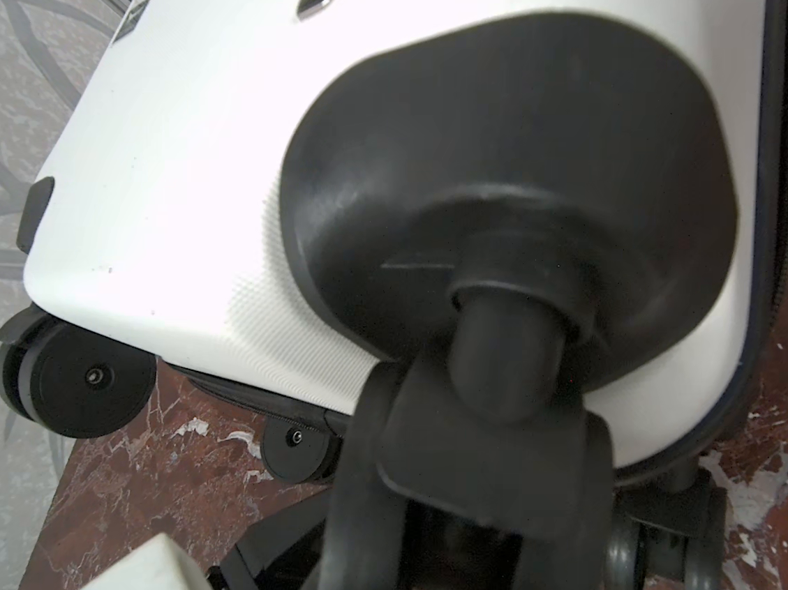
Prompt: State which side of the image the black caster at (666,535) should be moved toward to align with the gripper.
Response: left

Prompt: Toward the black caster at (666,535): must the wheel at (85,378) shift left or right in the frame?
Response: right

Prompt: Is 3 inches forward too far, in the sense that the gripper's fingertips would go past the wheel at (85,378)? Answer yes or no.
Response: no

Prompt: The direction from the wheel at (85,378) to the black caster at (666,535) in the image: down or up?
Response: down

